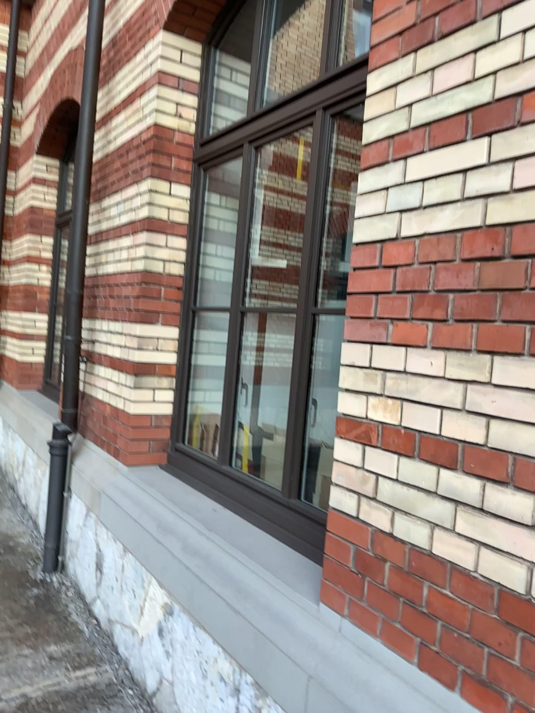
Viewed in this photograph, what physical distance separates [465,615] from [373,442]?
470 millimetres

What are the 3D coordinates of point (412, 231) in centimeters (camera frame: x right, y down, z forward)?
(38, -30, 152)

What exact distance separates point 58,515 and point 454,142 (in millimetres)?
3263

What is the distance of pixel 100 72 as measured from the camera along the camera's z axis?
11.7 feet

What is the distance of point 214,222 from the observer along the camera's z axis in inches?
131

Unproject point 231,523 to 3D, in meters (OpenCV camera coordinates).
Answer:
(-0.15, 0.73, 2.47)

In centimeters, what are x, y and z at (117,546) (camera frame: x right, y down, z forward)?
(-77, 101, 303)

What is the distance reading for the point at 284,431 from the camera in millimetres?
2529

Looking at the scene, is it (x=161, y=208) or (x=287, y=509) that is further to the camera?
(x=161, y=208)

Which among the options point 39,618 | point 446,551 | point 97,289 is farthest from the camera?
point 97,289

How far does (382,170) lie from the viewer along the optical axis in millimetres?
1640

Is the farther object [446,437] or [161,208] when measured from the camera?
[161,208]

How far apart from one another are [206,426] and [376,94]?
206 centimetres

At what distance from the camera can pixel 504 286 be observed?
1.30 m

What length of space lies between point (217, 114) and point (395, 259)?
2189mm

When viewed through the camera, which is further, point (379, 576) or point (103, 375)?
point (103, 375)

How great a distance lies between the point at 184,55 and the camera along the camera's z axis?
3240mm

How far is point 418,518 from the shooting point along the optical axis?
4.81 feet

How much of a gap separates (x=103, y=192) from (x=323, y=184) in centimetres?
190

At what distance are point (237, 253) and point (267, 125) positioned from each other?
1.94 feet

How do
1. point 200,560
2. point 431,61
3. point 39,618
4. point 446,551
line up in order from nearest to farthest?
point 446,551, point 431,61, point 200,560, point 39,618

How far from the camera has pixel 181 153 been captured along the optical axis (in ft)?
10.7

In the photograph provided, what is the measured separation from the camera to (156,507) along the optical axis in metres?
2.68
